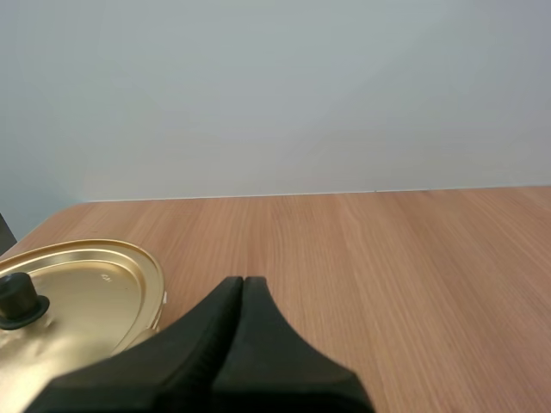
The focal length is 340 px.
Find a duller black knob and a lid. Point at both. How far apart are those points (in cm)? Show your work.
Duller black knob: pixel (17, 298), depth ~ 19.9 cm
Lid: pixel (95, 288), depth ~ 24.3 cm
Gap in the image plane ~ 2.3 cm
Depth gap = 24.3 - 19.9 = 4.4 cm
Distance = sqrt(gap in the image plane**2 + depth gap**2) = sqrt(2.3**2 + 4.4**2) = 5.0 cm
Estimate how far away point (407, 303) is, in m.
0.306
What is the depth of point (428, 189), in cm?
50.1
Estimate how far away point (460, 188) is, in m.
0.498
